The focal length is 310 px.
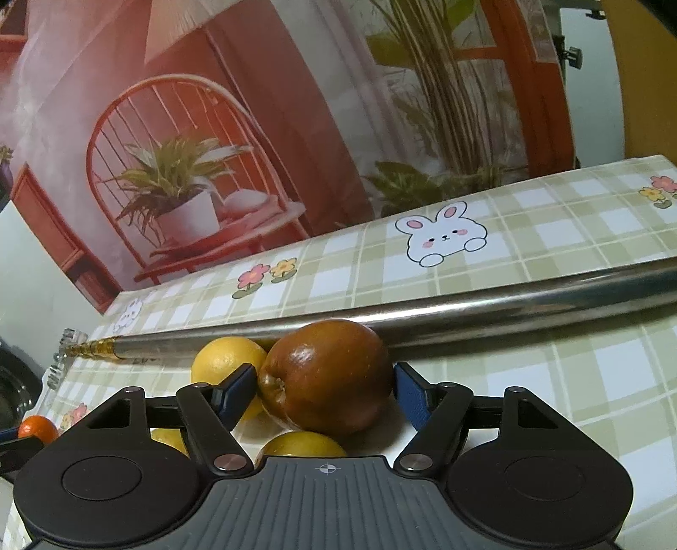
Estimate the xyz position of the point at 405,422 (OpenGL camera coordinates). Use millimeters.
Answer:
(45, -69, -164)

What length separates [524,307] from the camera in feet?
0.491

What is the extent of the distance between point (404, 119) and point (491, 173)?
17.5 cm

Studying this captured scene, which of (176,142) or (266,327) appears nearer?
(266,327)

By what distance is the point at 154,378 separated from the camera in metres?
0.296

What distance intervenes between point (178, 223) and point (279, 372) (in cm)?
58.2

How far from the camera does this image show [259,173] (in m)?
0.520

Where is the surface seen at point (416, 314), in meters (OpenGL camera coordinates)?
(0.053, -0.010, -0.180)

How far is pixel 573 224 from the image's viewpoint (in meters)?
0.200

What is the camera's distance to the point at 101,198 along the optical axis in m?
0.562

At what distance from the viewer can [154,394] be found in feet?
0.898

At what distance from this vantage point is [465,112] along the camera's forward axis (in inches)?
15.76

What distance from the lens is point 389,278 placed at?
0.254 m

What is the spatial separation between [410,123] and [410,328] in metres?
0.391

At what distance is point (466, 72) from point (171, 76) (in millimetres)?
472

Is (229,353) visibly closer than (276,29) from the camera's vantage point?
Yes

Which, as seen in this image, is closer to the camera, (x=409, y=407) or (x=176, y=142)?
(x=409, y=407)

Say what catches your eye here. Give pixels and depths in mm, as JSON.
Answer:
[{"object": "red-brown apple", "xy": [328, 376], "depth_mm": 122}]
